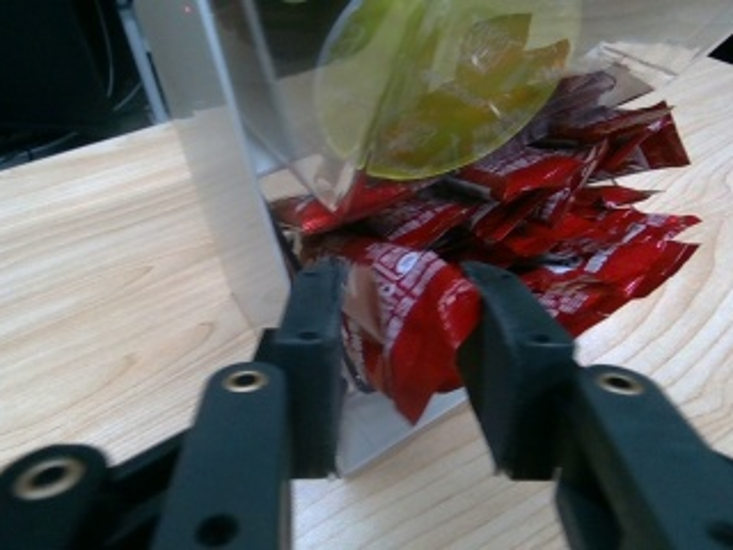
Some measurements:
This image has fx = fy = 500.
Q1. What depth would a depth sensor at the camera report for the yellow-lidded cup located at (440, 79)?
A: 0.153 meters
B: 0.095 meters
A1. B

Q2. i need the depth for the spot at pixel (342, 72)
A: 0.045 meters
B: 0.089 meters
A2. B

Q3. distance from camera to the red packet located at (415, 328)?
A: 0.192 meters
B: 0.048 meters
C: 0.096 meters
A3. C

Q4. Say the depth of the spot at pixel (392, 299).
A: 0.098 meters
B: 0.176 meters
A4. A

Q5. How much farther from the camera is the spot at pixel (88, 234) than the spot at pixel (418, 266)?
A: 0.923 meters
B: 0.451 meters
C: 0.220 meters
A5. C

